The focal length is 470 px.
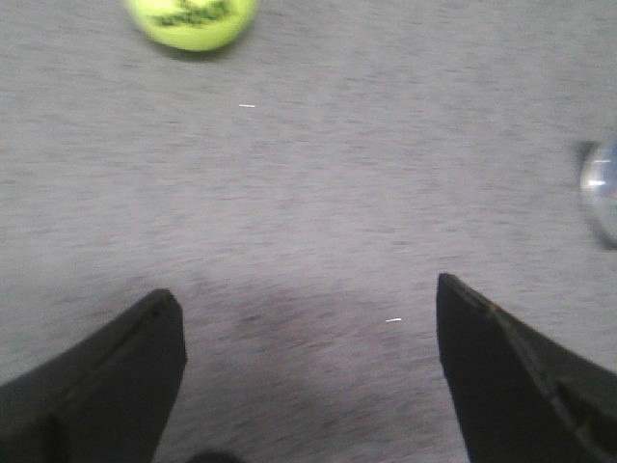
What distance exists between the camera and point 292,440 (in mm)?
210

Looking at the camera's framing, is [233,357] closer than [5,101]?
Yes

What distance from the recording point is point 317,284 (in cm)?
24.3

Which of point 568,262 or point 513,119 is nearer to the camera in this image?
point 568,262

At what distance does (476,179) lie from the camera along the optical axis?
292mm

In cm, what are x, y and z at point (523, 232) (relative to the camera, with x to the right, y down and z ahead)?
(12.6, 1.4, 28.2)

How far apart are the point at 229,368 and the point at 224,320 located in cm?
2.2

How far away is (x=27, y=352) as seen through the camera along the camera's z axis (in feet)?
0.665

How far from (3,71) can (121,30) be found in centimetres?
6.9

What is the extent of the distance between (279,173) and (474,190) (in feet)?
0.393

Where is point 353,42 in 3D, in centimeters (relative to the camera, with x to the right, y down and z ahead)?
(3.0, -11.5, 32.5)

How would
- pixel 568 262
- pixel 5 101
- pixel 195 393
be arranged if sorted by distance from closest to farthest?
pixel 195 393 < pixel 5 101 < pixel 568 262

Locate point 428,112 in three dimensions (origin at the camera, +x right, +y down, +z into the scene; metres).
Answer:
(0.078, -0.064, 0.310)

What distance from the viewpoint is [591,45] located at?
0.369 m

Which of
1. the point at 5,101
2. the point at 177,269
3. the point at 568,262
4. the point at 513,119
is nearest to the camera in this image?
the point at 177,269

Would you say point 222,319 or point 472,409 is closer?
point 472,409

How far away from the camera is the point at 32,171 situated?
0.238m

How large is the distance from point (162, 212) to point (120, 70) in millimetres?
95

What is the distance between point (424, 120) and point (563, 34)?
0.159 metres

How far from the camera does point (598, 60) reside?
0.362 m

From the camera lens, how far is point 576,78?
34.8 centimetres

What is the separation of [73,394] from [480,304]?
76mm

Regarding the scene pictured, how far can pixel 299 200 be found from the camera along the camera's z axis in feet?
0.863
